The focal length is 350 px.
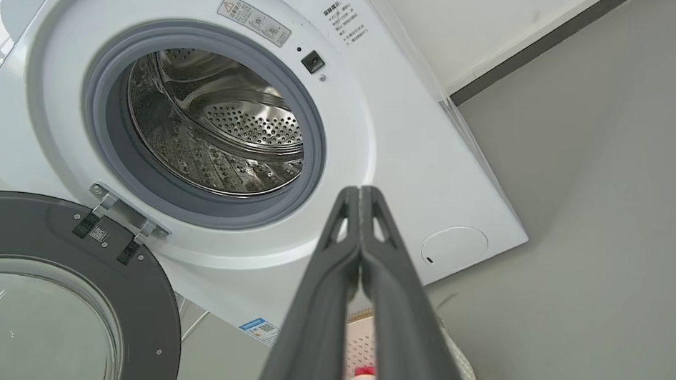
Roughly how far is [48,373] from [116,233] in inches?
8.02

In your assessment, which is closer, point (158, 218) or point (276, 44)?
point (276, 44)

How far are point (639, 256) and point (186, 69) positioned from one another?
3.129 feet

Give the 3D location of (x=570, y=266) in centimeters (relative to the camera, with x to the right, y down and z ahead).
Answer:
(37.1, 12.3, 54.8)

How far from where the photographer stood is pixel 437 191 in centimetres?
52.7

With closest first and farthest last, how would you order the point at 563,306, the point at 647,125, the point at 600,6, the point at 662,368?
the point at 662,368, the point at 563,306, the point at 647,125, the point at 600,6

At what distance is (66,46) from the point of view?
432 mm

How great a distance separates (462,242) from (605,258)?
214 millimetres

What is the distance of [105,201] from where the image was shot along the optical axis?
0.577 metres

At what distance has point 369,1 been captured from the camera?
37.2 centimetres

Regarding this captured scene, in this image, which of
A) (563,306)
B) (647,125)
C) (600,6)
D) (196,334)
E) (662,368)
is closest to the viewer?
(662,368)

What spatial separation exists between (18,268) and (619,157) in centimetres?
95.8

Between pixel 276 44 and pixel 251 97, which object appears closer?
pixel 276 44

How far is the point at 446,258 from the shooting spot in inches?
24.47

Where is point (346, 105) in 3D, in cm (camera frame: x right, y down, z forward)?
(1.0, -11.2, 46.6)

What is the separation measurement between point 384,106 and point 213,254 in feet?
1.398

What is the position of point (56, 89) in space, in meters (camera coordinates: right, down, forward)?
(-0.375, -0.134, 0.472)

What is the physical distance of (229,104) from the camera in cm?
88.1

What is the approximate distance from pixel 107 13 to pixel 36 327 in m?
0.416

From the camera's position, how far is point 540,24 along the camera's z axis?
2.941 ft

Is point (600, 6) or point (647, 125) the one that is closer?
point (647, 125)

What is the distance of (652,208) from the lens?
0.519m

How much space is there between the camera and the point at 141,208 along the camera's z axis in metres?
0.603
